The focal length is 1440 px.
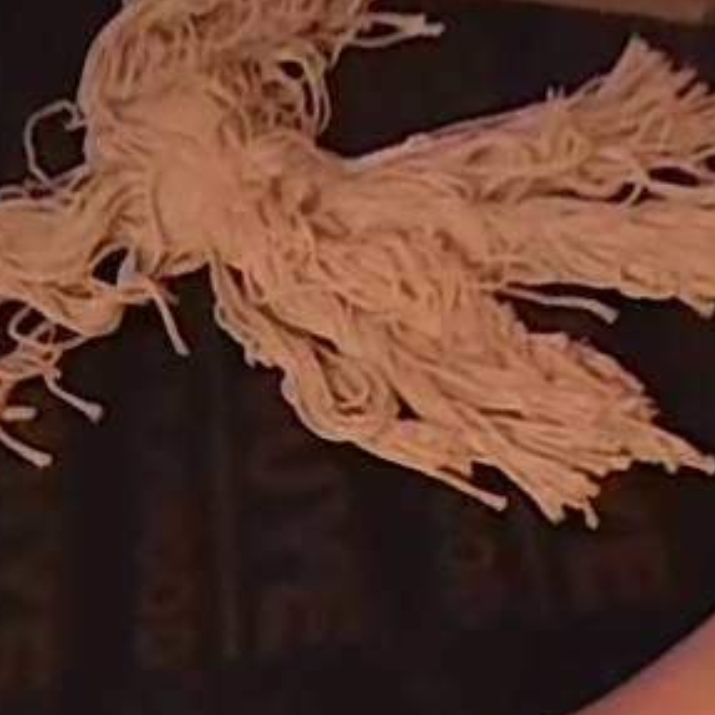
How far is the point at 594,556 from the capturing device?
38.4 centimetres

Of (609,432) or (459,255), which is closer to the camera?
(609,432)

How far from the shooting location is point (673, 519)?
0.393m

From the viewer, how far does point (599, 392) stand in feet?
1.363

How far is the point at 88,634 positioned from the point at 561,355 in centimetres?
15.6

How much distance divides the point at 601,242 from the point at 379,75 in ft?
0.543

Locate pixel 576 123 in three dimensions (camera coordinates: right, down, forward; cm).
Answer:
(7.5, -8.0, 49.9)

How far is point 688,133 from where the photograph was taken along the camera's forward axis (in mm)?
517

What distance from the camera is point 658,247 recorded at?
1.516ft

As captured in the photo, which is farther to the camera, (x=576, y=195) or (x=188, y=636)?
(x=576, y=195)

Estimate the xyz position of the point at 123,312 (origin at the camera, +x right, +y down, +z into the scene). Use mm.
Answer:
(-76, -15, 470)

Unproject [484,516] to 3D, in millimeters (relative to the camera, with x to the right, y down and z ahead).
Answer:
(35, 44, 398)

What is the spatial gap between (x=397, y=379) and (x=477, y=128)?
118mm

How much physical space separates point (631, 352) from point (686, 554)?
0.076 meters

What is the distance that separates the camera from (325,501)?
404mm

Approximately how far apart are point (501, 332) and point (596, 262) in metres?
0.051

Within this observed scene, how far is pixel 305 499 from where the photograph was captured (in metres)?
0.406

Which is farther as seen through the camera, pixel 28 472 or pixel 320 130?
pixel 320 130

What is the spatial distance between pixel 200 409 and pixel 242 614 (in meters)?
0.084

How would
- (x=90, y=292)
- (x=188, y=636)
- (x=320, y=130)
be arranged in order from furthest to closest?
(x=320, y=130), (x=90, y=292), (x=188, y=636)

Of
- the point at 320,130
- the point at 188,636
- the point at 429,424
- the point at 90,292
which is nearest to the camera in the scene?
the point at 188,636

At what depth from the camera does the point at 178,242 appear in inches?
19.17

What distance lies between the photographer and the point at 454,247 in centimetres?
46.0
